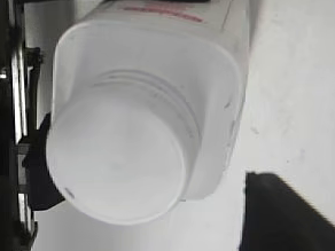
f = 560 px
Prompt: Check the photo: how much farther is point <25, 189> than point <95, 108>?
(a) 1.9 centimetres
(b) 8.6 centimetres
(c) 4.0 centimetres
(d) 18.3 centimetres
Response: b

Prompt: Check the photo: how much farther is point <242, 48> than point <298, 210>?
(a) 9.5 centimetres
(b) 15.4 centimetres
Response: a

Prompt: Check the photo: how much farther is point <321, 70> than point <225, 3>?
(a) 2.9 centimetres
(b) 5.9 centimetres
(c) 4.1 centimetres
Response: c

Prompt: Guess how far the cap at <117, 158> is from the lens.
(a) 15.2 centimetres
(b) 10.2 centimetres
(c) 22.7 centimetres
(d) 6.8 centimetres
Response: a

Prompt: In the actual world, the cap at <117, 158> is how far from point <25, 189>?
(a) 16.7 centimetres
(b) 9.8 centimetres
(c) 28.4 centimetres
(d) 5.8 centimetres
Response: b

Prompt: distance from camera to point <68, 170>?
(a) 15.6 centimetres
(b) 10.1 centimetres
Response: a

